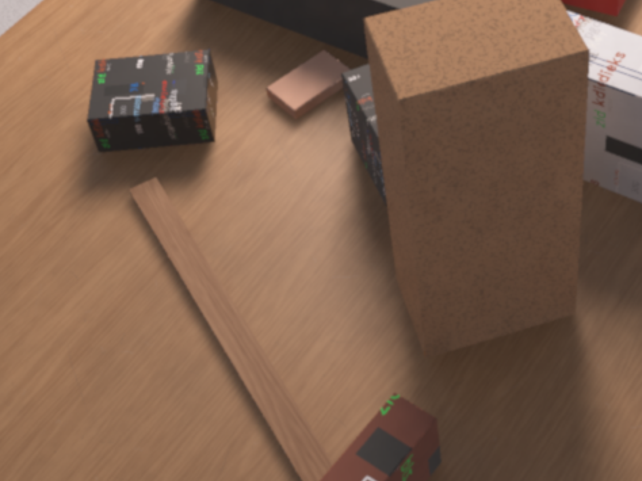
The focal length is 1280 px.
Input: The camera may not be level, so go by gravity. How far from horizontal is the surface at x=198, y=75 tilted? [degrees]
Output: 0
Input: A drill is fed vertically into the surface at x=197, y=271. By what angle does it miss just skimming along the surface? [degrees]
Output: 90
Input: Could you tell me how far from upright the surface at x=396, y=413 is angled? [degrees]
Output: 90
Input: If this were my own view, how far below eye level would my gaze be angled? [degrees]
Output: 51
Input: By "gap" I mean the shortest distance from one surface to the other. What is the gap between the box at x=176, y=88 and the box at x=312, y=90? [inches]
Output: 1.4
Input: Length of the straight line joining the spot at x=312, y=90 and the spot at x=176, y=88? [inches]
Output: 3.7
